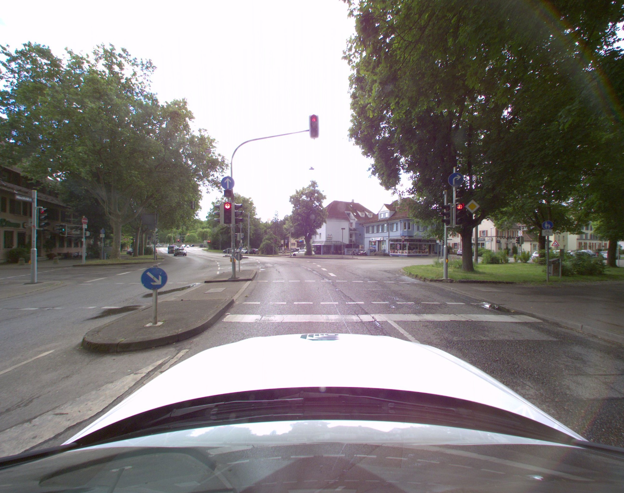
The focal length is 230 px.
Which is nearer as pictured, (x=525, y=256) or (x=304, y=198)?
(x=525, y=256)

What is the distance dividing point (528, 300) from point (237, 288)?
9105mm

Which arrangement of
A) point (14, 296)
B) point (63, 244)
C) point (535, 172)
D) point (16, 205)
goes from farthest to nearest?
1. point (63, 244)
2. point (16, 205)
3. point (535, 172)
4. point (14, 296)

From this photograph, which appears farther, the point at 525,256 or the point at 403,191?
the point at 525,256

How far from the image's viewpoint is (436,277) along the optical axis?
35.5ft

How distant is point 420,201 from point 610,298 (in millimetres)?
11339

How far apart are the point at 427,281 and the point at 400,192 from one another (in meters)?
7.92

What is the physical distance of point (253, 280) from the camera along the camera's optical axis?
1037 centimetres

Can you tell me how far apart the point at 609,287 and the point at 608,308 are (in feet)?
19.7

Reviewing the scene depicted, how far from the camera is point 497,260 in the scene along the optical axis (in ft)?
83.3

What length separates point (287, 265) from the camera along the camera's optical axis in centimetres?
1934

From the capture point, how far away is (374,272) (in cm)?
1461

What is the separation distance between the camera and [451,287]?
8876 mm

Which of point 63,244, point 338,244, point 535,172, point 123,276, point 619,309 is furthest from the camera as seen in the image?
point 338,244

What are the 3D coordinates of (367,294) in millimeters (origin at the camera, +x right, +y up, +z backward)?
(1618, -1540, -7452)

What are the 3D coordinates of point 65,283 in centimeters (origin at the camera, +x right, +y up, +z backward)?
(-1138, -170, -1059)

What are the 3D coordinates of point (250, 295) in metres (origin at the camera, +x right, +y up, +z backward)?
(-2.07, -1.54, -7.29)

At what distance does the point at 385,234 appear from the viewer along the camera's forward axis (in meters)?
48.4

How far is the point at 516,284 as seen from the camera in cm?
1055

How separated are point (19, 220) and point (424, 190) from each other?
36578mm

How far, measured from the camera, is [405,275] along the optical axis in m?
12.9

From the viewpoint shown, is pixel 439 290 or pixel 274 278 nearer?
pixel 439 290

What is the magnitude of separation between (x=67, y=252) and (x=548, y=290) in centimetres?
4614
